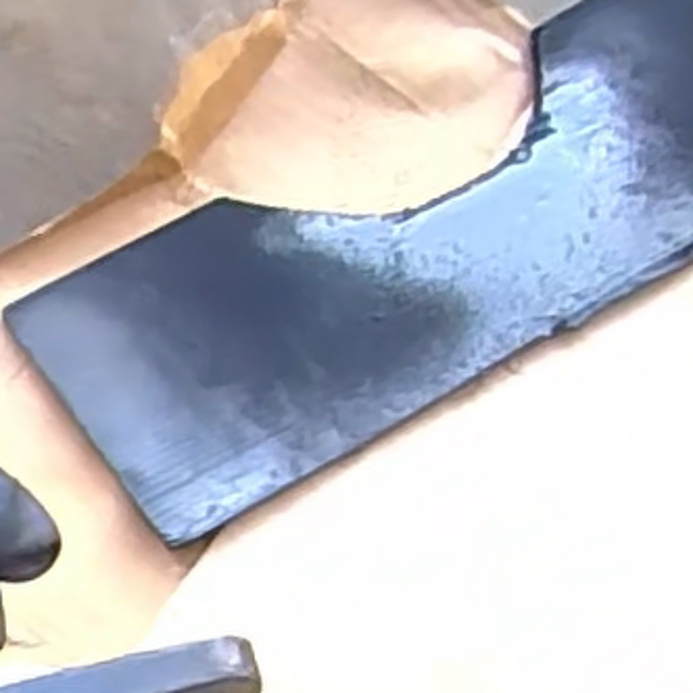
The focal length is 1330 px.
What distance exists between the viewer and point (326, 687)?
51.2 cm

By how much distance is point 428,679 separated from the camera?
520 millimetres

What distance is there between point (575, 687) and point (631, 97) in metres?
0.296

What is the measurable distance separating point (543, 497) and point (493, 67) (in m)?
0.234

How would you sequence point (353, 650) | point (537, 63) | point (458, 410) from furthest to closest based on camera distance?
point (537, 63) > point (458, 410) > point (353, 650)

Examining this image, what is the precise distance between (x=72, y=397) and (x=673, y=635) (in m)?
0.264

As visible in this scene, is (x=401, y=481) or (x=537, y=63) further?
(x=537, y=63)

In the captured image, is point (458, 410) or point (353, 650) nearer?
point (353, 650)

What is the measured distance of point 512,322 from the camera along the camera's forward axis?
1.955ft

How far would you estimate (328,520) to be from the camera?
21.25 inches

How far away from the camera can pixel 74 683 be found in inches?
13.33

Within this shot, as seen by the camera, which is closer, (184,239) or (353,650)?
(353,650)

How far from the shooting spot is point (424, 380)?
577 millimetres

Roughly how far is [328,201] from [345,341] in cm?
8.7

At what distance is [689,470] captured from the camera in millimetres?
575

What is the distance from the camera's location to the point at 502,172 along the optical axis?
650 millimetres

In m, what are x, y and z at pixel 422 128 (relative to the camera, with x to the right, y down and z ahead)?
(0.036, -0.105, 0.670)

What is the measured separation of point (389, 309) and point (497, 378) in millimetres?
56

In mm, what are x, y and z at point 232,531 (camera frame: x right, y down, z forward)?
(-46, 75, 532)

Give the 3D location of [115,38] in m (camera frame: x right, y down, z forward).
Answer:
(-0.116, -0.152, 0.674)

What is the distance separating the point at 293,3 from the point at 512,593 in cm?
30.2

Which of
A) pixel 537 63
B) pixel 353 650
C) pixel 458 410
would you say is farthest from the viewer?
pixel 537 63

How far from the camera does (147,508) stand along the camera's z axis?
52.8 cm
